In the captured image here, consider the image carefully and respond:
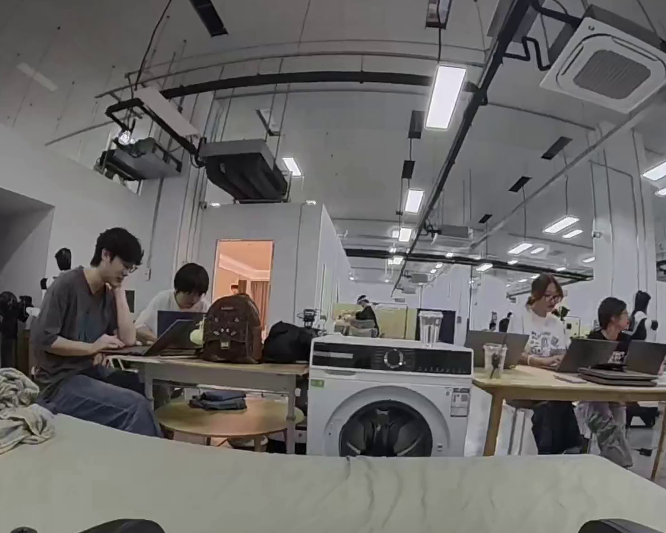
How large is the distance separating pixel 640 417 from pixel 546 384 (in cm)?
310.5

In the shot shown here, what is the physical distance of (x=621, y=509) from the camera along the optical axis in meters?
0.405

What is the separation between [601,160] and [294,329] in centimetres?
690.7

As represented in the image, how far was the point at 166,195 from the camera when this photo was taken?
19.729ft

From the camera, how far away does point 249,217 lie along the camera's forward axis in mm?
6549

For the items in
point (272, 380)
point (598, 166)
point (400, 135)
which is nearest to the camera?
point (272, 380)

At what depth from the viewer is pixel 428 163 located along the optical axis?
24.845 ft

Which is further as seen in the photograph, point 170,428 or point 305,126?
point 305,126

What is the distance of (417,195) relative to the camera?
670.9 centimetres

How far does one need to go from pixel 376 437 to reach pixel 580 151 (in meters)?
7.741

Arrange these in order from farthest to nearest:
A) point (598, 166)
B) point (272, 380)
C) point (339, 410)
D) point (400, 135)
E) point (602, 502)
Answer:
point (400, 135) → point (598, 166) → point (272, 380) → point (339, 410) → point (602, 502)

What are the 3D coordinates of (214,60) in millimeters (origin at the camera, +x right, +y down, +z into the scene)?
(-1767, -3112, 4632)

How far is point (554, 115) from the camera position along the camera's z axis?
18.048 ft

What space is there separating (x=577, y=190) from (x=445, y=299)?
12.593 ft

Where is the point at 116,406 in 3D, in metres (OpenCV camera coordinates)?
(-0.930, 0.526, 1.240)

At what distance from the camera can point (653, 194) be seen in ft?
17.189

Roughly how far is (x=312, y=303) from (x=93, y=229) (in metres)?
3.848

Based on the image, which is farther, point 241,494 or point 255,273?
point 255,273

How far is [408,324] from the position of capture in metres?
7.260

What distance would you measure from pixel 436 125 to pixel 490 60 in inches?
44.92

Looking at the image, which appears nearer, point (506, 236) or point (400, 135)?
point (400, 135)

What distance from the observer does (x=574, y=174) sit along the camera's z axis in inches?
238.76

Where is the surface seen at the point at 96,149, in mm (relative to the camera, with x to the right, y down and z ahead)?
(-4044, -2223, 5186)
